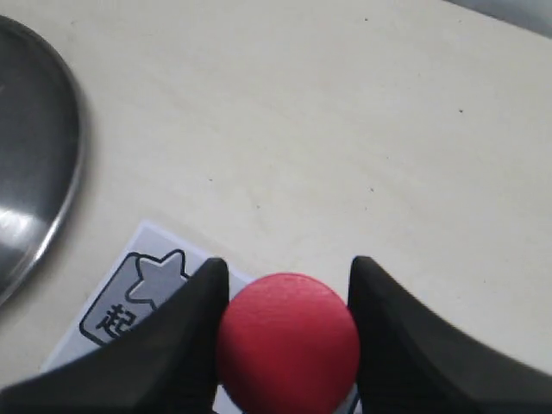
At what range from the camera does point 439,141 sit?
273 mm

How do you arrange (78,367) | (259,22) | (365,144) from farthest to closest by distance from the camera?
(259,22) > (365,144) > (78,367)

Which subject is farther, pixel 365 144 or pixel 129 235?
pixel 365 144

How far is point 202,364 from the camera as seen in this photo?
88mm

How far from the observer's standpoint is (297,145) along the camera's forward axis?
10.75 inches

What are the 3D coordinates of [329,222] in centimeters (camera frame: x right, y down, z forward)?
(3.2, 1.9, 25.1)

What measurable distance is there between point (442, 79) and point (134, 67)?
213 millimetres

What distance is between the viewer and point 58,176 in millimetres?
259

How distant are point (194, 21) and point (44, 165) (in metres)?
0.147

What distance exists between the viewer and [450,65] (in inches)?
11.69

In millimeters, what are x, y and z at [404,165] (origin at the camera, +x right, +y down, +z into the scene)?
(81, -15, 266)

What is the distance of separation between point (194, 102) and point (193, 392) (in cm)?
23.3

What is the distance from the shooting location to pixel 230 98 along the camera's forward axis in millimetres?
289

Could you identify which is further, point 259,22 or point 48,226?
point 259,22

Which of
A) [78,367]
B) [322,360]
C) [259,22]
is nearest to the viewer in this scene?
[78,367]

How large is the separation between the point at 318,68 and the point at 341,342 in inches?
9.33

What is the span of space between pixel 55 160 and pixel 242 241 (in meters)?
0.127

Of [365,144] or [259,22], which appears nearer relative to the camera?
[365,144]

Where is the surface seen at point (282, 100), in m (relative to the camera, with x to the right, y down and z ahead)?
(0.005, -0.060, 0.287)

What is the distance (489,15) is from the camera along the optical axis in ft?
1.051

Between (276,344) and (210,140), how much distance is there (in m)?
0.199

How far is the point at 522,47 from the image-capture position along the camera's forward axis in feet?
0.993

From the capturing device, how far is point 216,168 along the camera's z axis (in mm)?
267
